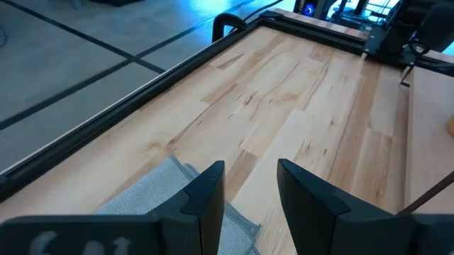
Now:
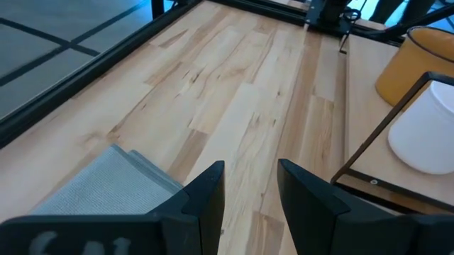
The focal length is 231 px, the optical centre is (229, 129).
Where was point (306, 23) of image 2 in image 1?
[364, 52]
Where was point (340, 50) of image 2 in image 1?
[402, 82]
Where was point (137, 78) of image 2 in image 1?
[196, 96]
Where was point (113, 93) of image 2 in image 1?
[173, 108]
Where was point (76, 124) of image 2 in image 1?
[141, 133]
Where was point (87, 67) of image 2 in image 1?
[154, 84]
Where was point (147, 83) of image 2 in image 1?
[204, 101]
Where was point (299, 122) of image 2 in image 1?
[352, 155]
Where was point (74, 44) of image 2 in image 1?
[137, 58]
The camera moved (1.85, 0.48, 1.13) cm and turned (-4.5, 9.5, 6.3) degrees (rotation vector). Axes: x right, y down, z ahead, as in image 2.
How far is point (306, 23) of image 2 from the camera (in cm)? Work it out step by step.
Same point in image 1: (364, 52)
Lens distortion: small
Without the rotation = (364, 52) rotated by (4.5, -9.5, -6.3) degrees = (311, 26)
Shift in x = 311 - 306 = 5 px, too small to triangulate
Depth: about 62.3 cm
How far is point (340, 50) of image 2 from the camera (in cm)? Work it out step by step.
Same point in image 1: (402, 82)
Lens distortion: small
Without the rotation = (402, 82) rotated by (4.5, -9.5, -6.3) degrees = (345, 53)
Shift in x = 345 - 340 = 5 px, too small to triangulate
Depth: about 57.6 cm
